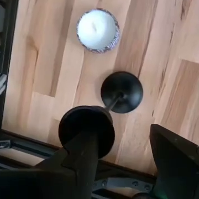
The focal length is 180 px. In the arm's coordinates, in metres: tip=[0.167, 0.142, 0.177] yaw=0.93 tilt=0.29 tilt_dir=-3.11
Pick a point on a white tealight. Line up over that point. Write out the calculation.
White tealight: pixel (98, 29)
Where the gripper would land: (138, 96)
Gap right in the picture ≈ -0.057 m
Gap up in the picture ≈ 0.098 m
Picture right, in the arm's axes = (cos(yaw), sin(yaw)) = (cos(0.93), sin(0.93)) = (0.598, 0.802)
Picture up, in the arm's axes = (-sin(yaw), cos(yaw)) = (-0.802, 0.598)
Move = gap right * picture right + gap up * picture up = -0.057 * (0.598, 0.802) + 0.098 * (-0.802, 0.598) = (-0.113, 0.013) m
Goal = tip + move = (0.167, 0.142) + (-0.113, 0.013) = (0.054, 0.155) m
Length of the move = sqrt((-0.113)^2 + 0.013^2) = 0.114 m
Already lined up (within 0.02 m)? 0.114 >= 0.02, so no
